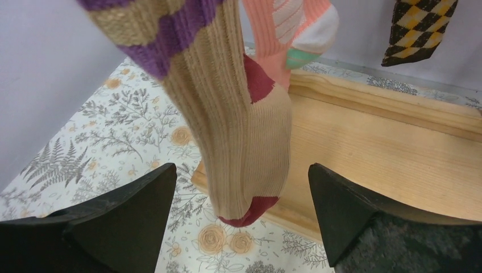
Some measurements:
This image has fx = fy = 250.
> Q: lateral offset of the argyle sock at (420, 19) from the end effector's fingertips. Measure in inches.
8.4 inches to the right.
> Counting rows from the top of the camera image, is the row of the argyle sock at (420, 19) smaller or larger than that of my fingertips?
The row number is smaller for the argyle sock at (420, 19).
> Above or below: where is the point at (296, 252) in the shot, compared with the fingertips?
The point at (296, 252) appears below the fingertips in the shot.
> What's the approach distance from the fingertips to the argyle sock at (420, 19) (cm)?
Close to 21.5 centimeters.
